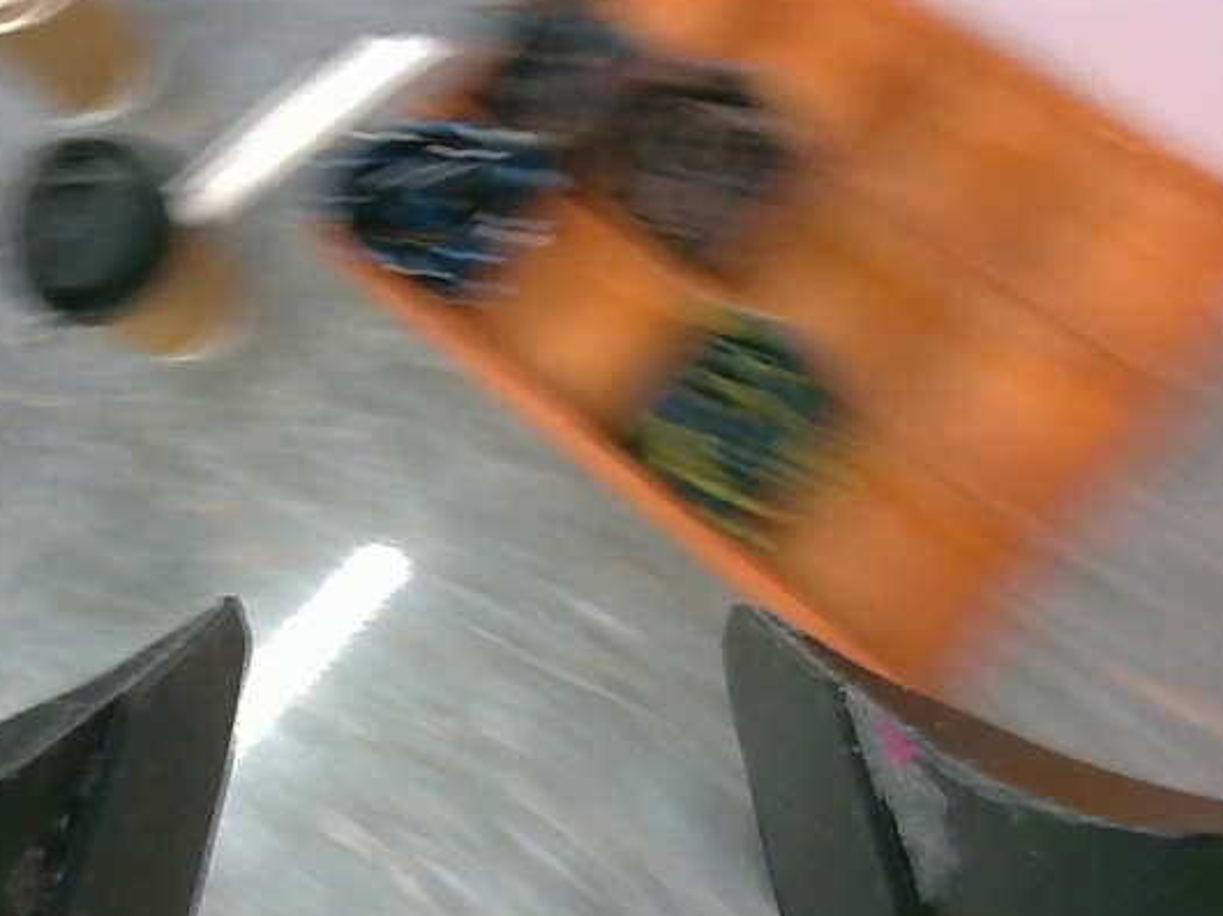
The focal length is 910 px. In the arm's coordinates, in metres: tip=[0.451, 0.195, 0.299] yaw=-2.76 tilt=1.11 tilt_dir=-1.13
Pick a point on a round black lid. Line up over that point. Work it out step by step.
Round black lid: pixel (93, 236)
Where the gripper would land: (561, 690)
Error right in the image ≈ -0.195 m
Error up in the image ≈ 0.193 m
Image right, in the arm's axes = (cos(yaw), sin(yaw)) = (cos(-2.76), sin(-2.76)) = (-0.928, -0.372)
Image up, in the arm's axes = (-sin(yaw), cos(yaw)) = (0.372, -0.928)
Move = error right · image right + error up · image up = -0.195 · (-0.928, -0.372) + 0.193 · (0.372, -0.928) = (0.253, -0.107) m
New position = tip + move = (0.451, 0.195) + (0.253, -0.107) = (0.704, 0.088) m
Distance to move = √(0.253² + (-0.107)²) = 0.275 m
Lined up to begin with (within 0.02 m)? 0.275 ≥ 0.02, so no
